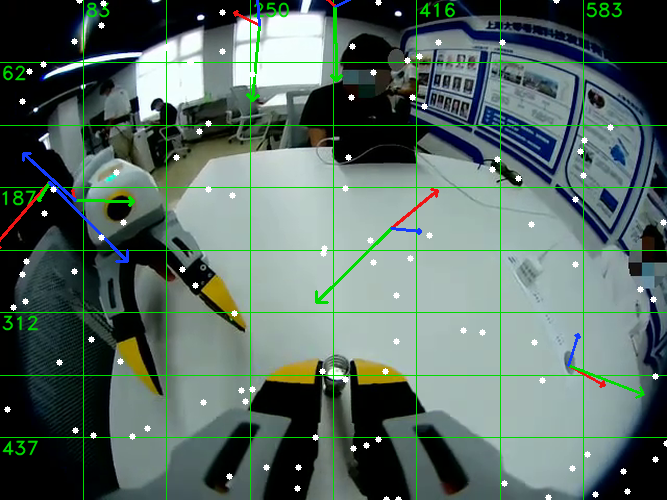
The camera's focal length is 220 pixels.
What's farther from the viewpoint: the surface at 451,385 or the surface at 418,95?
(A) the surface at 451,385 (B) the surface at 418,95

(B) the surface at 418,95

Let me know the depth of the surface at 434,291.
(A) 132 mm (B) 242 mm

(B) 242 mm

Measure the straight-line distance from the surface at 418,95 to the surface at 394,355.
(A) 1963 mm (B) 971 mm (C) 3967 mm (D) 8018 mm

(C) 3967 mm

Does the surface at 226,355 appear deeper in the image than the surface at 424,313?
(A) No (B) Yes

(A) No

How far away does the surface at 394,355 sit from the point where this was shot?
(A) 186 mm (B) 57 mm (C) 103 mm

(A) 186 mm

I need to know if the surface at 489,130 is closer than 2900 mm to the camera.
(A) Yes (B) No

(A) Yes

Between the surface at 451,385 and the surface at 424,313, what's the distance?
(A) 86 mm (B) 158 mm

(A) 86 mm

